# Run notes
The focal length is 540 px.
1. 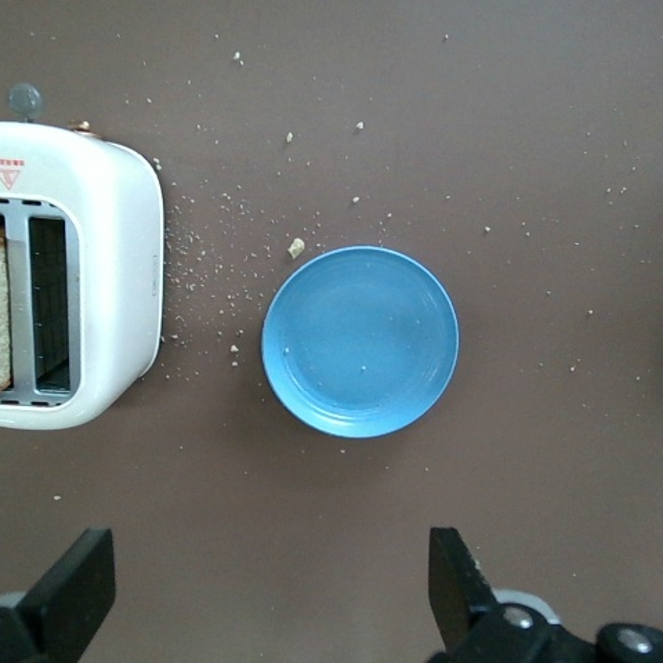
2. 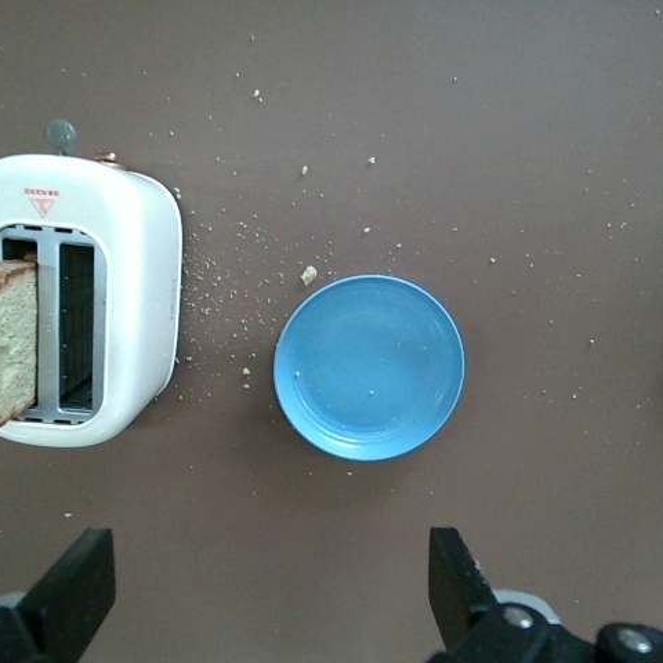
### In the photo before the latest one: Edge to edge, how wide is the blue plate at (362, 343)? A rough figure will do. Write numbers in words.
Eight inches.

